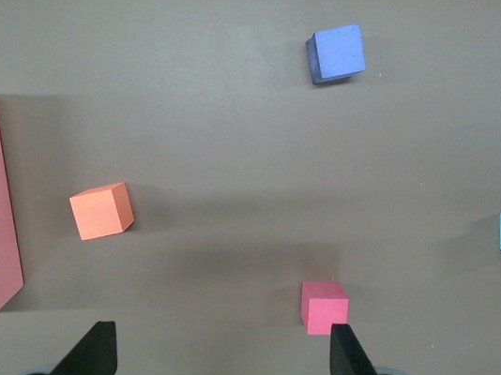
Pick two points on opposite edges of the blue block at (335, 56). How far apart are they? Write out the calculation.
True size ~ 6.4 cm
Opposite edges: (331, 28), (340, 79)
Size in the image = sqrt((340 - 331)**2 + (79 - 28)**2) = 52 px
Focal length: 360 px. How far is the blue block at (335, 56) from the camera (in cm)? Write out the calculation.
Distance = focal length * true size / size in the image = 360 * 6.4 / 52 = 44.3 cm
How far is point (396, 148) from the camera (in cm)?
55.1
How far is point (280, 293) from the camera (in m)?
0.59
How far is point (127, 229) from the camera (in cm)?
56.4
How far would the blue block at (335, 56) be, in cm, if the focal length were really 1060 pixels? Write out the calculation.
Distance = focal length * true size / size in the image = 1060 * 6.4 / 52 = 130.5 cm
